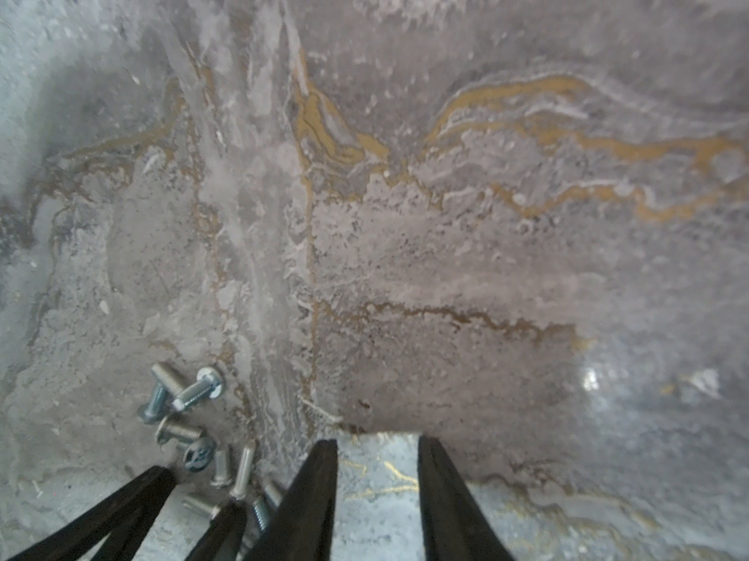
**Question:** in my own camera frame should I move up or down so I'm pointing straight at the small silvery screw at (221, 480)
**Answer:** Down

**Question:** Based on this wrist cam shot, is the small silvery screw at (221, 480) left of where the TCP is now?
**Answer:** Yes

